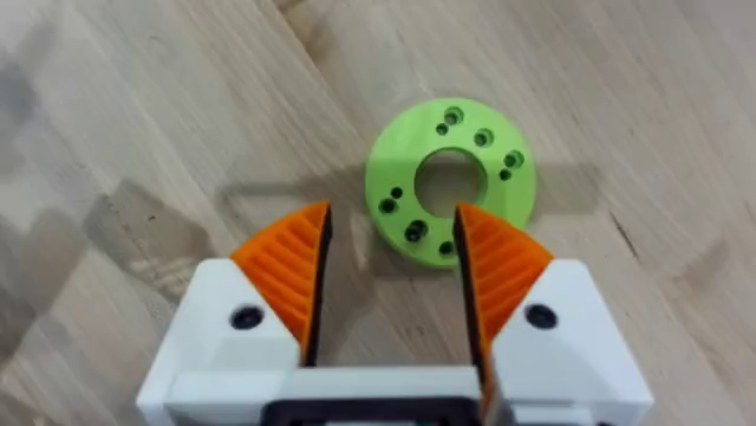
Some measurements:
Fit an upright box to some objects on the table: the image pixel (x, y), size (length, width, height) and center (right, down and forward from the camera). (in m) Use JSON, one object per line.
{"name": "green ring", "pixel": [503, 157], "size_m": [0.086, 0.079, 0.021], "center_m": [0.036, -0.019, 0.231]}

